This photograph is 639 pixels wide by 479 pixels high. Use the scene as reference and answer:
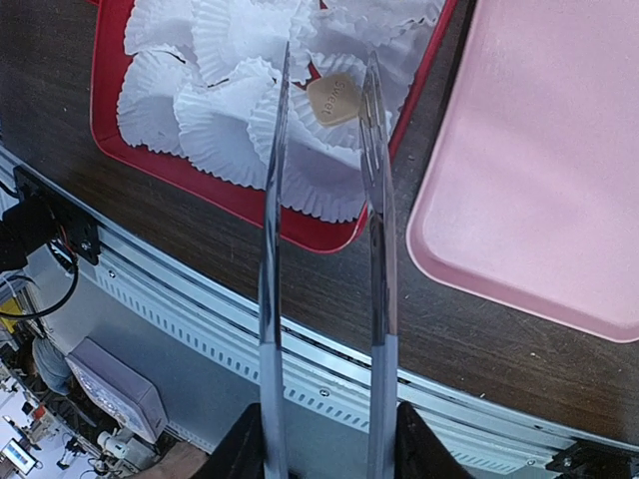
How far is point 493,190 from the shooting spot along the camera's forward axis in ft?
0.58

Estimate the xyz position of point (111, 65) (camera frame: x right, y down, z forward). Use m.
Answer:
(-0.134, -0.108, 0.164)

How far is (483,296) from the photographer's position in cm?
20.0

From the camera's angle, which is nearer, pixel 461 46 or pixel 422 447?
pixel 422 447

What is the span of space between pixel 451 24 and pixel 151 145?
0.639 ft

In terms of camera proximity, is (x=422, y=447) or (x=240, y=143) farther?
(x=240, y=143)

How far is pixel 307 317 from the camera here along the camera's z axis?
0.28 m

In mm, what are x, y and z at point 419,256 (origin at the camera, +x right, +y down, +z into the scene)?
(59, 12, 205)

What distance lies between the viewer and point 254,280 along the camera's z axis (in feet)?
0.91

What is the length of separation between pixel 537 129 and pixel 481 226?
0.07 meters

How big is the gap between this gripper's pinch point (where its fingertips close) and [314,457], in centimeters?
42.9

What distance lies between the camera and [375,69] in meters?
0.15

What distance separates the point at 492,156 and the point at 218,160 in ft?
0.53

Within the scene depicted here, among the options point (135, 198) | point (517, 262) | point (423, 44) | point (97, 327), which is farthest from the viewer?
point (97, 327)

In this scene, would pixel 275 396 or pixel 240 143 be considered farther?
pixel 240 143

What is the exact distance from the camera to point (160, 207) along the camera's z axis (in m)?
0.27

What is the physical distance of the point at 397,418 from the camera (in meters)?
0.08

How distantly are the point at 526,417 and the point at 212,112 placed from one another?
381 mm

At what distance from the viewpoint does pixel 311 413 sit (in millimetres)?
354

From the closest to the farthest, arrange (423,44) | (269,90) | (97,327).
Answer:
(423,44) → (269,90) → (97,327)

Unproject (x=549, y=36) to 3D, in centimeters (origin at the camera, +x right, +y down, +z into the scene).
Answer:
(11.6, -10.3, 12.6)

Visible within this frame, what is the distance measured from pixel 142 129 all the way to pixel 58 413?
3503 millimetres

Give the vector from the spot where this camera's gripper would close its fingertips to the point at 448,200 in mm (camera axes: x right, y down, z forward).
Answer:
(71, -76, 97)

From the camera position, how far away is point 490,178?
17.5 cm

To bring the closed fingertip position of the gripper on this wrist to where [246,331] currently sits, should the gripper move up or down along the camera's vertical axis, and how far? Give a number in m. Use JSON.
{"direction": "down", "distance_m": 0.037}

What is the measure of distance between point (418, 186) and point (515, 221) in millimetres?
64

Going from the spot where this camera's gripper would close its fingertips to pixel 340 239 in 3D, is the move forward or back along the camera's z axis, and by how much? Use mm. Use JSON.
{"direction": "forward", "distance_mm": 78}
